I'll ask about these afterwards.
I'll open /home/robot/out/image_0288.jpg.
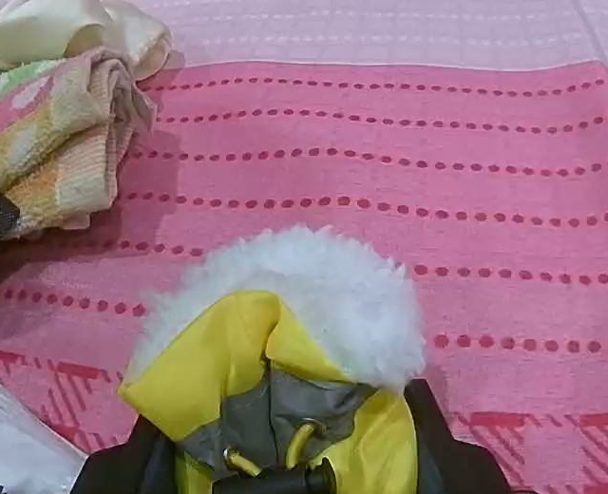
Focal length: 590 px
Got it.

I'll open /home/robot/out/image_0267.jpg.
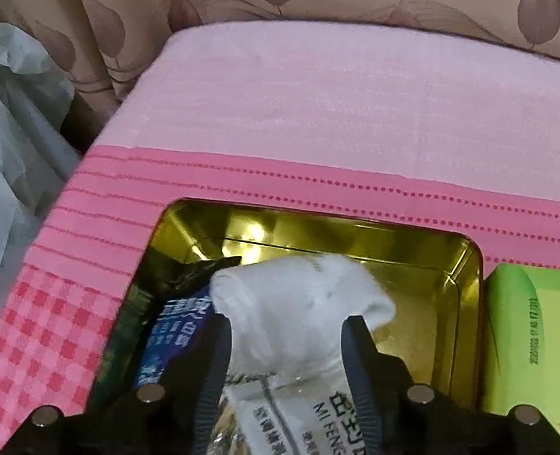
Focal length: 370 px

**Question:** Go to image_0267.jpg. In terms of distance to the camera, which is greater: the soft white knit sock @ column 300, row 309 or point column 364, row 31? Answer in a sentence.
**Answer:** Looking at the soft white knit sock @ column 300, row 309 and point column 364, row 31, the one further back is point column 364, row 31.

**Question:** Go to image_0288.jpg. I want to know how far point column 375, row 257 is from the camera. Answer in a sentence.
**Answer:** Measured from the camera, point column 375, row 257 is 113 millimetres away.

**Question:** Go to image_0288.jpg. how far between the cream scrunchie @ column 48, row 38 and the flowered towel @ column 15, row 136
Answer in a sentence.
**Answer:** The segment joining the cream scrunchie @ column 48, row 38 and the flowered towel @ column 15, row 136 has a length of 46 millimetres.

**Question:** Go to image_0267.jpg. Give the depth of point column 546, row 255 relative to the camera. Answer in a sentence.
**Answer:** The z-distance from the camera to point column 546, row 255 is 195 millimetres.

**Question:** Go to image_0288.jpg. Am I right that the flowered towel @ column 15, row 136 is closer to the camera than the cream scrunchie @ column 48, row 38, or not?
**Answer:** Yes

